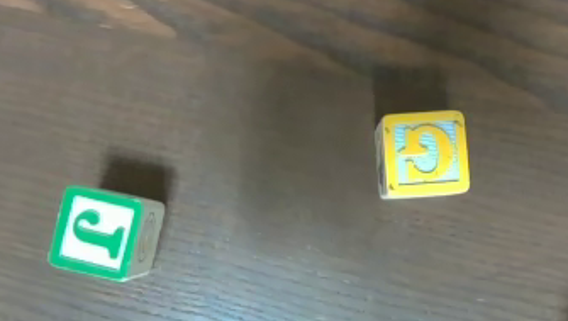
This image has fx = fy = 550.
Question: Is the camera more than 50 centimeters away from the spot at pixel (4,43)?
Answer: nope

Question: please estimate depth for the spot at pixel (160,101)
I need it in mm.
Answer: 240 millimeters

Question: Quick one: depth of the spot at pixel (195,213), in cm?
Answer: 23.4 centimeters

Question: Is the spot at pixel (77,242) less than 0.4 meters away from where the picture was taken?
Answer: yep

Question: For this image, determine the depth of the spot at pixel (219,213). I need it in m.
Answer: 0.233 meters

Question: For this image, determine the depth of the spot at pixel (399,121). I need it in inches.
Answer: 7.9 inches

